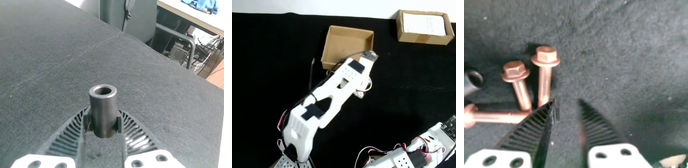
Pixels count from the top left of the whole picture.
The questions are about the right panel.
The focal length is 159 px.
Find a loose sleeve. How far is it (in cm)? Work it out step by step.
Location: (471, 81)
Edge pixels: (474, 68), (474, 92)
Apparent size = 92 - 68 = 24 px
Actual size ~ 2.0 cm
Depth = focal length * actual size / apparent size = 159 * 2.0 / 24 = 13.2 cm
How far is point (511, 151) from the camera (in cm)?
7.5
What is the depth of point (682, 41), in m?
0.12
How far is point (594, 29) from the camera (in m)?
0.12
